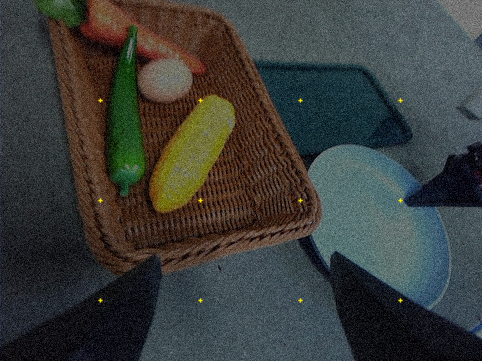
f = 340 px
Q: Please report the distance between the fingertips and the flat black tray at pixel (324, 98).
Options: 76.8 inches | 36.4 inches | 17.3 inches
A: 17.3 inches
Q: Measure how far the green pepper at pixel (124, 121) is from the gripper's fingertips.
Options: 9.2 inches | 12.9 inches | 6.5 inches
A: 9.2 inches
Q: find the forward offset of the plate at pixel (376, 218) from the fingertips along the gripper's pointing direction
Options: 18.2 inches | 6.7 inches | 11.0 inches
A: 11.0 inches
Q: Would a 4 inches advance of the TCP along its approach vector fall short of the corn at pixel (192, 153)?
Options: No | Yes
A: Yes
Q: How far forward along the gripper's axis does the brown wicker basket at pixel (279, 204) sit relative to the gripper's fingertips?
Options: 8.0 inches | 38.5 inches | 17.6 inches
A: 8.0 inches
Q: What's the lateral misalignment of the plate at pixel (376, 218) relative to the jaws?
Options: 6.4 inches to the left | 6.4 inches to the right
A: 6.4 inches to the right
